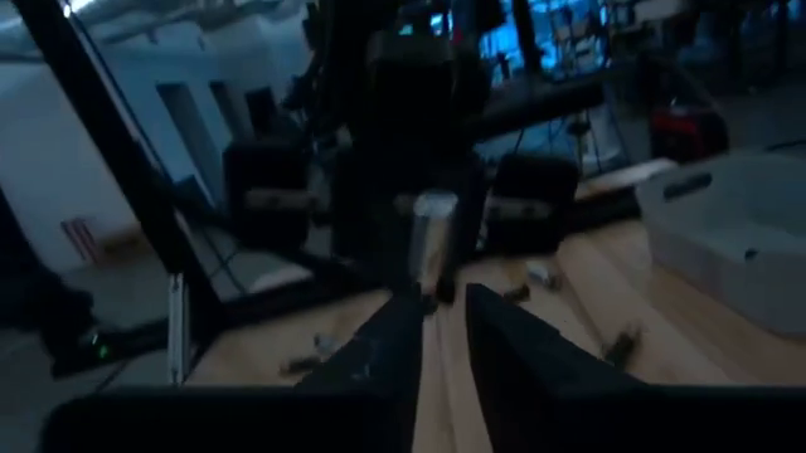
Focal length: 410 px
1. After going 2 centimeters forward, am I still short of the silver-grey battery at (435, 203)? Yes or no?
yes
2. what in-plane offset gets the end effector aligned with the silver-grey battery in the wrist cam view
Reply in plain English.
0.1 centimeters to the left and 1.5 centimeters up to line up with the silver-grey battery.
